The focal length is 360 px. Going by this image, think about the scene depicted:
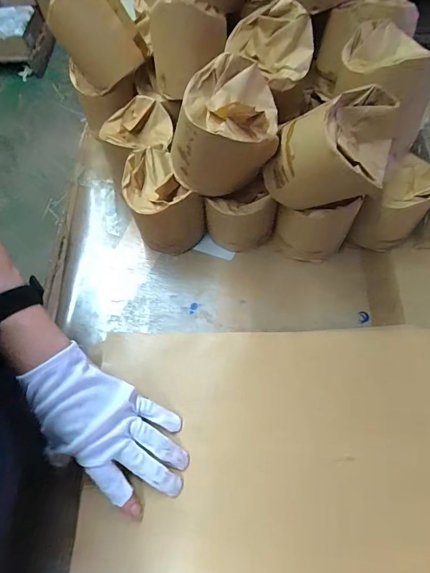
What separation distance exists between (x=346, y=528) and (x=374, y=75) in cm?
45.7

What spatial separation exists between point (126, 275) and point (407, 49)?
0.453 metres

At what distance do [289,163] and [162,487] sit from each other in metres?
0.366

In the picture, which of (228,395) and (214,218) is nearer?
(228,395)

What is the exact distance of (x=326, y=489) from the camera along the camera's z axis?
367mm

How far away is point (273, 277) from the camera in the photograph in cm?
52.5

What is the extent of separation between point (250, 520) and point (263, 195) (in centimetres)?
35.8

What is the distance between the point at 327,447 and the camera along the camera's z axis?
0.388 meters

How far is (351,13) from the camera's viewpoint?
42.7 centimetres

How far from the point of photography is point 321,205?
1.404 ft

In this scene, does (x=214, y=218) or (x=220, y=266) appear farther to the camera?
(x=220, y=266)

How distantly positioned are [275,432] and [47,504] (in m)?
0.246

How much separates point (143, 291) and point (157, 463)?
0.750 ft

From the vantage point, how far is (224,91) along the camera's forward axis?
0.382 m

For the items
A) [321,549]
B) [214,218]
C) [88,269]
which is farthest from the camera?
[88,269]

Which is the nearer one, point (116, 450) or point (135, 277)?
point (116, 450)

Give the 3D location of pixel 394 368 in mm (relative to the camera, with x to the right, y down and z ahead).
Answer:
(215, 99, 429)

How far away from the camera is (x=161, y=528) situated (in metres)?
0.357

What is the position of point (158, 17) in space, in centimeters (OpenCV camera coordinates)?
(-7.7, -36.7, 48.7)

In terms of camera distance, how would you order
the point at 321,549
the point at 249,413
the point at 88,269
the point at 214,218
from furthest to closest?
the point at 88,269
the point at 214,218
the point at 249,413
the point at 321,549

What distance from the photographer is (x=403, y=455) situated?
1.240 ft

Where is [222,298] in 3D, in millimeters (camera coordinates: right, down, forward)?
(11, 18, 503)

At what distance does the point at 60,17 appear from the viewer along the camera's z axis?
1.909 ft
